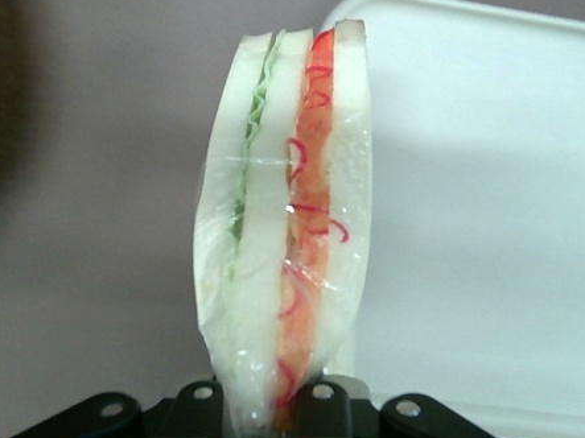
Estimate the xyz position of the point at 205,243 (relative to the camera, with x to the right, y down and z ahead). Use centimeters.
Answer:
(-2.3, 0.6, 14.1)

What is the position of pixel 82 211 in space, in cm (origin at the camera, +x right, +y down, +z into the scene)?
(-12.4, -0.5, 30.8)

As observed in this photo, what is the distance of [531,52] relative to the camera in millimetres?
270

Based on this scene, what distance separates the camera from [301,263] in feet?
0.438

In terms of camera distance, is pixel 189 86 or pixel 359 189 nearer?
pixel 359 189

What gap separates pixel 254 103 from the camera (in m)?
0.166

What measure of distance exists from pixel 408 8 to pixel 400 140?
0.236ft

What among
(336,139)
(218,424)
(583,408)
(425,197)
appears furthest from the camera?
(583,408)

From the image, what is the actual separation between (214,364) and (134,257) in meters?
0.202

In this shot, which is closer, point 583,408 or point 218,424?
point 218,424

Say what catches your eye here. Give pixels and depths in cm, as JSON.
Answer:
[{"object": "tray", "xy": [551, 222], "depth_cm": 30.2}]

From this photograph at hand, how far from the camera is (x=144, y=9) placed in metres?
0.270

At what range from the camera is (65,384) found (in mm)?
349

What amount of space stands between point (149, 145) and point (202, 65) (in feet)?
0.182

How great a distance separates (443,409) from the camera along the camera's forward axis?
0.364ft

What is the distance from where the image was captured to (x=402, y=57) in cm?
27.4

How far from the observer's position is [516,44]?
0.269 m

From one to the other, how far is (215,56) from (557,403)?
0.315 metres
